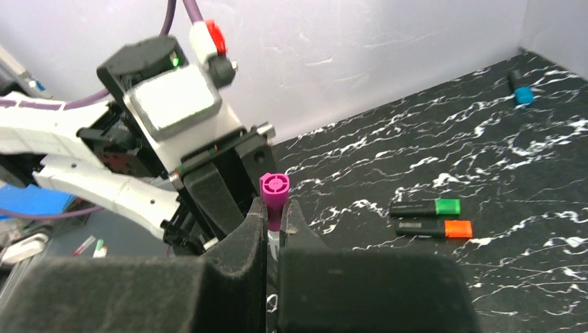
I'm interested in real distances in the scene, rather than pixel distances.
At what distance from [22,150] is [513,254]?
65.7 centimetres

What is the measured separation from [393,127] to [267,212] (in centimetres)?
58.1

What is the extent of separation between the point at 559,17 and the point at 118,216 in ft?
3.463

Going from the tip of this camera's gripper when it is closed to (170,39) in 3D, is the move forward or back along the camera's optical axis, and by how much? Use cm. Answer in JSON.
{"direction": "forward", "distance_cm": 7.4}

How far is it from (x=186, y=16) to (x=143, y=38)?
0.093m

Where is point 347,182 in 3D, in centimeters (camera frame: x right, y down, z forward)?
(10.2, 2.6, 58.7)

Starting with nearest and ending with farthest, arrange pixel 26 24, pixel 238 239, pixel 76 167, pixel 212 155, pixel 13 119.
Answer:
pixel 238 239, pixel 212 155, pixel 13 119, pixel 76 167, pixel 26 24

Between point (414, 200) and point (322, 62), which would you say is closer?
point (414, 200)

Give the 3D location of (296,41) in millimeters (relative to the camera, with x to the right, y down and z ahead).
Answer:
(4, -261, 610)

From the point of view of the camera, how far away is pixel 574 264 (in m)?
0.384

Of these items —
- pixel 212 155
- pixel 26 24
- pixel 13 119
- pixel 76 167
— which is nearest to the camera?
pixel 212 155

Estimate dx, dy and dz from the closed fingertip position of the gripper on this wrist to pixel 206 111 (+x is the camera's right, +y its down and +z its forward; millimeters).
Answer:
(-40, -49, 13)

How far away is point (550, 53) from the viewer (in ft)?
2.107

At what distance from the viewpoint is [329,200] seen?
57.3 cm

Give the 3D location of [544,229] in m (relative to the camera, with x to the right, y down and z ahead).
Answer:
(0.356, 0.085, 0.423)

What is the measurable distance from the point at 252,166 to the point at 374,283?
170 mm

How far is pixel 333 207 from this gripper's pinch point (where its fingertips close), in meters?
0.420

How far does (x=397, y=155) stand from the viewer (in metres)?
0.595

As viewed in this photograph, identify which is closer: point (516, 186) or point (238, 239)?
point (238, 239)

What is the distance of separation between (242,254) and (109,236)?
2.453 feet

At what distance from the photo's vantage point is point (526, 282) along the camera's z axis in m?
0.387

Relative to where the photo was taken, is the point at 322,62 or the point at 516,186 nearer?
the point at 516,186

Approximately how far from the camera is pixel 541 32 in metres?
0.645

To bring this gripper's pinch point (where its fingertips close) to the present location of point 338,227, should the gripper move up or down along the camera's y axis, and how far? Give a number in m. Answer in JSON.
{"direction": "down", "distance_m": 0.084}

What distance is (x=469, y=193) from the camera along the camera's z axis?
494 millimetres

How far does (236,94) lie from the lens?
0.665 meters

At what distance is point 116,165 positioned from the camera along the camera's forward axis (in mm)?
299
